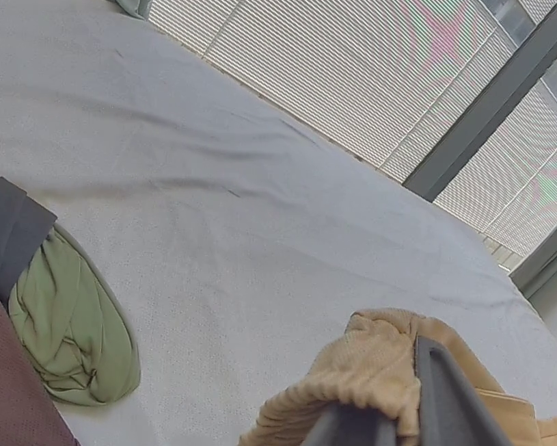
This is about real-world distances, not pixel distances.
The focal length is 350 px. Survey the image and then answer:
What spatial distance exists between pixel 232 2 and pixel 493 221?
157.8cm

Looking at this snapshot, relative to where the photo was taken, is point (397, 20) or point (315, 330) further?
point (397, 20)

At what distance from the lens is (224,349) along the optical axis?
0.39m

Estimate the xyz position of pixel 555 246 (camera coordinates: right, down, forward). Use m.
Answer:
(1.519, 0.195, 1.591)

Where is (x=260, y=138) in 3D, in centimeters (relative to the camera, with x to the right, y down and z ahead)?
(-4.8, -20.3, 87.1)

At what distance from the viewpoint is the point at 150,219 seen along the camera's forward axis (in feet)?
1.52

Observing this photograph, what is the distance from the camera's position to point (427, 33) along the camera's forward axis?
3.689 feet

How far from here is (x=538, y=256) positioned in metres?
1.66

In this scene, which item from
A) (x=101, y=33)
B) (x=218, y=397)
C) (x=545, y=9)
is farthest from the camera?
(x=545, y=9)

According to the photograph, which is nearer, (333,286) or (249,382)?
(249,382)

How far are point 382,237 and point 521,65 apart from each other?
41.51 inches

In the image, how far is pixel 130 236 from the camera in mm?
426

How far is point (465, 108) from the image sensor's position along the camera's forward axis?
4.383ft

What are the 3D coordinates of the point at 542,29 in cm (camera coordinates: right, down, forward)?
(109.1, -82.1, 107.4)

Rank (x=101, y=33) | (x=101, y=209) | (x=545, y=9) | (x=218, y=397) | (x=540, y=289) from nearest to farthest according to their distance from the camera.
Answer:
(x=218, y=397)
(x=101, y=209)
(x=101, y=33)
(x=545, y=9)
(x=540, y=289)

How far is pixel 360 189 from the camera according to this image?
1027mm

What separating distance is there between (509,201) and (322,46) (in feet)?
4.03

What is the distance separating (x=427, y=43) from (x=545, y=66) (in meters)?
0.54

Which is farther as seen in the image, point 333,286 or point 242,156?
point 242,156

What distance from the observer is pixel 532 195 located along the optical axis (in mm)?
1534

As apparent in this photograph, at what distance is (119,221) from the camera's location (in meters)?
0.43

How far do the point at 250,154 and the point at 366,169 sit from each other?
1.983 feet

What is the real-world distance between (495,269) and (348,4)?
3.851ft
